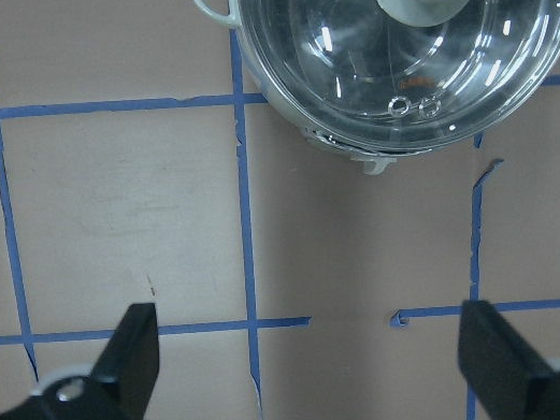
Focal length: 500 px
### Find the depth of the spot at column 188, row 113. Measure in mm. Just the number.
492

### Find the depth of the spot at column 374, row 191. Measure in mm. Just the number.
519

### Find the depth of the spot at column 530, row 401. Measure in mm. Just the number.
109

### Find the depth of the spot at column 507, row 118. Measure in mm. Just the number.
508

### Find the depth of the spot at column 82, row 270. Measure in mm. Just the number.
522

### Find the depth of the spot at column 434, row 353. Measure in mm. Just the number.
563

